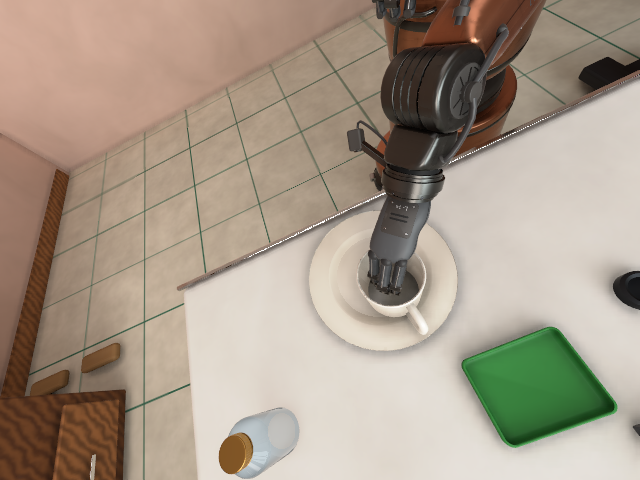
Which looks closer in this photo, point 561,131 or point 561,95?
point 561,131

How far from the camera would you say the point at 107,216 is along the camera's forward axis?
6.404ft

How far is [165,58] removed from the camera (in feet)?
6.34

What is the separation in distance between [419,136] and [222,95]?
238.8 centimetres

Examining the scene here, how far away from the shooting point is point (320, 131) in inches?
66.56

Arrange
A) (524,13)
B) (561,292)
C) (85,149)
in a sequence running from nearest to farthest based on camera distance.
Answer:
1. (524,13)
2. (561,292)
3. (85,149)

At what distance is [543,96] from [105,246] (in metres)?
2.72

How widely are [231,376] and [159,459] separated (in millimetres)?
1111

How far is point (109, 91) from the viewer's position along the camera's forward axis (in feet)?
6.52

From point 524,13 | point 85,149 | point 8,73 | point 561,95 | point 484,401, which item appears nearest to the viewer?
point 524,13

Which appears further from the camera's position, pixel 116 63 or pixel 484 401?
pixel 116 63

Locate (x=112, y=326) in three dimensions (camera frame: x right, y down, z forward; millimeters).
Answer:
(-1167, 486, 1512)

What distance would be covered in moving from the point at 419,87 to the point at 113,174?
2637 mm

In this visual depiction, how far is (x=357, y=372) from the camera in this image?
403 millimetres

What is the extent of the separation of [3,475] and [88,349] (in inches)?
28.42

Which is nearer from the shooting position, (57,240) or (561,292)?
(561,292)

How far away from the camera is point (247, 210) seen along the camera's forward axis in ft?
5.21

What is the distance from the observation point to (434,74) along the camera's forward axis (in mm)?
213

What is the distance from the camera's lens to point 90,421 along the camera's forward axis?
3.600ft

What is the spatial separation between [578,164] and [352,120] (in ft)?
4.51

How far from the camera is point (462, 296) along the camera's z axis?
406 millimetres

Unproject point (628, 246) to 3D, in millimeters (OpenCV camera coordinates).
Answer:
(428, 9, 373)

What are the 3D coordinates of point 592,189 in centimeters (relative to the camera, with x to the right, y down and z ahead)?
(42.2, -7.8, 41.7)
